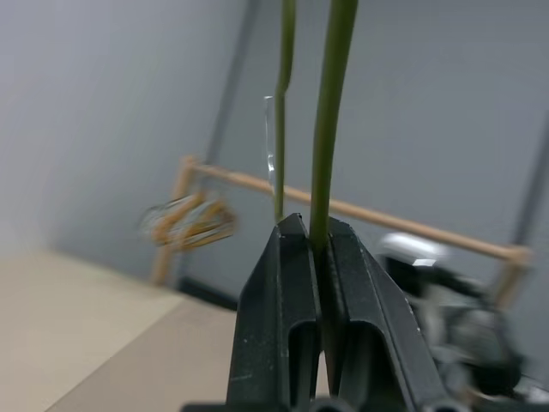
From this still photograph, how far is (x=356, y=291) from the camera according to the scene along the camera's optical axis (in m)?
0.065

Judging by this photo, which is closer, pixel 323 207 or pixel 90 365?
pixel 323 207

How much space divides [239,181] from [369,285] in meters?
0.755

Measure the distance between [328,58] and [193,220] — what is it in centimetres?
71.8

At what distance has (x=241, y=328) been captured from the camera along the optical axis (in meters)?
0.063

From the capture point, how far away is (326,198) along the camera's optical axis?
75mm

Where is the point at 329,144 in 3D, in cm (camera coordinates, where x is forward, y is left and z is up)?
(6.9, -1.2, 1.3)

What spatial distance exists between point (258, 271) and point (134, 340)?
0.579 m

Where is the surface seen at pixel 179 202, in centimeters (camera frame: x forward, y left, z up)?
(78.7, 21.9, 1.2)

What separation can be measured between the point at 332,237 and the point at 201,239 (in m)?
0.750

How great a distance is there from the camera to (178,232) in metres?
0.709

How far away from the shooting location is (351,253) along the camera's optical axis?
2.87 inches

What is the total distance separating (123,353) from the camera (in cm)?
51.5

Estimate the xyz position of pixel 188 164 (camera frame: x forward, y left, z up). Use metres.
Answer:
(0.811, 0.205, 0.106)

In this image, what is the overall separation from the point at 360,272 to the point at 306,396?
0.085ft

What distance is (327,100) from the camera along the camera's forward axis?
0.212 feet

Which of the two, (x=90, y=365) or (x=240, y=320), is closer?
(x=240, y=320)

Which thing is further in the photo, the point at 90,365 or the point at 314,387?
the point at 90,365

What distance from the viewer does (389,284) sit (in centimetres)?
6.8

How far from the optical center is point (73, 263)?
81.4 cm
